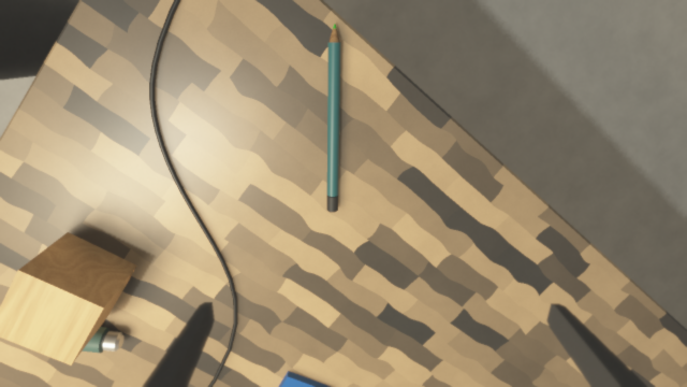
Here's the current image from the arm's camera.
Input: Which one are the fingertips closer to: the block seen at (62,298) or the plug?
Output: block
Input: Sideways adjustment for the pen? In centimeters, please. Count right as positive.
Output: -1.3
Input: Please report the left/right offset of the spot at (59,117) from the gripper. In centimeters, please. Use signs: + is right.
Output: -21.4
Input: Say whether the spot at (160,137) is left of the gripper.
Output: yes
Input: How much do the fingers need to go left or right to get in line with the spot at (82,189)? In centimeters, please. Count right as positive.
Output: -21.1
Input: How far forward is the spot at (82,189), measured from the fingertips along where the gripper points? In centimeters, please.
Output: 22.6
